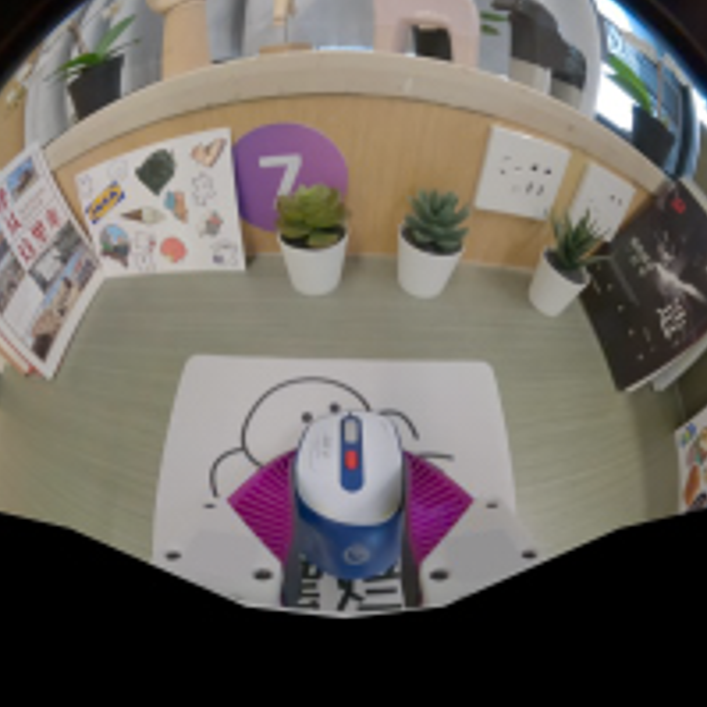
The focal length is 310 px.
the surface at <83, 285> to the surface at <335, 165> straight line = 0.32 m
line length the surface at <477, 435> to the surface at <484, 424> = 0.01 m
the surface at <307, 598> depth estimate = 0.15 m
